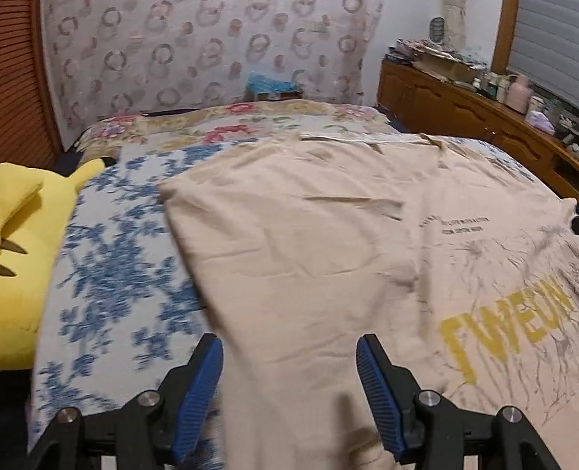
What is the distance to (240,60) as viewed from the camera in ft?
5.642

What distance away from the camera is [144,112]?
172.5 centimetres

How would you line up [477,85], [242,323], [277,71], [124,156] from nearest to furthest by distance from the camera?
1. [242,323]
2. [124,156]
3. [477,85]
4. [277,71]

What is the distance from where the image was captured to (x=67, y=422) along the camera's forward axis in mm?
51

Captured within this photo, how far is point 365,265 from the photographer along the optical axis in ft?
0.661

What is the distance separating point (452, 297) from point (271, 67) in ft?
6.673

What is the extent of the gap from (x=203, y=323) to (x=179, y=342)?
0.061 feet

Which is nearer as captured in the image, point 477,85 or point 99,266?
point 99,266

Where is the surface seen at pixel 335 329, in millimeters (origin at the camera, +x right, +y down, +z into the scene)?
(26, 54, 161)

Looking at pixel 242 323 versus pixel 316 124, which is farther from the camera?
pixel 316 124

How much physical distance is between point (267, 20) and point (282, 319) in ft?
6.768

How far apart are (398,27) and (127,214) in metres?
2.446

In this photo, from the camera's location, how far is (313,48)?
1.771 m

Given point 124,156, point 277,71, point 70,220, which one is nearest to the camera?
point 70,220

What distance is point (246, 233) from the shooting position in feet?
0.711

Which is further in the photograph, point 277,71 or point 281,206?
point 277,71

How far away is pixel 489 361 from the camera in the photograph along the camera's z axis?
142 millimetres

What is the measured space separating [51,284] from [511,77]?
2.118 meters

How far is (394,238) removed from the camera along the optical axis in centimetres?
22.5

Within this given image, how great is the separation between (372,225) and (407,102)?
79.19 inches

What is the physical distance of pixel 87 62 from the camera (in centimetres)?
134.1

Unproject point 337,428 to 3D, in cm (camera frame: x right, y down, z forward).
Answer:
(2.2, 9.0, 11.6)

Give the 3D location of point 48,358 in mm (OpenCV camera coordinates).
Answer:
(-151, 71, 126)
